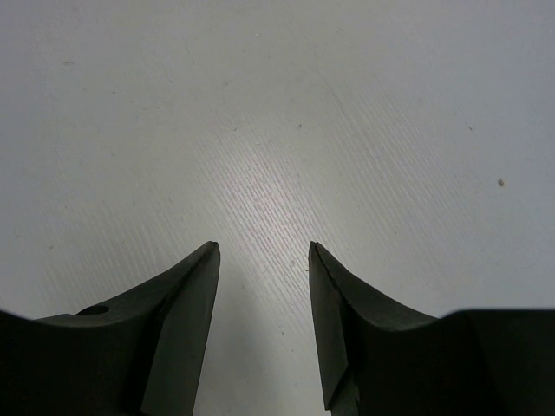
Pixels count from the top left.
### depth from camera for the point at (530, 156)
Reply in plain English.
Relative to the camera, the point at (530, 156) sits at a depth of 310 millimeters.

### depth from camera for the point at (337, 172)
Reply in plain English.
Relative to the camera, the point at (337, 172) sits at a depth of 279 millimeters.

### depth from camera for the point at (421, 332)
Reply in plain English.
Relative to the camera, the point at (421, 332) sits at a depth of 42 millimeters.

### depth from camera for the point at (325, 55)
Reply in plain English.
Relative to the camera, the point at (325, 55) sits at a depth of 298 millimeters.

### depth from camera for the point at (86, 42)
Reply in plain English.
Relative to the camera, the point at (86, 42) sits at a depth of 269 millimeters.

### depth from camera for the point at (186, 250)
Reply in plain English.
Relative to the camera, the point at (186, 250) sits at a depth of 250 millimeters.

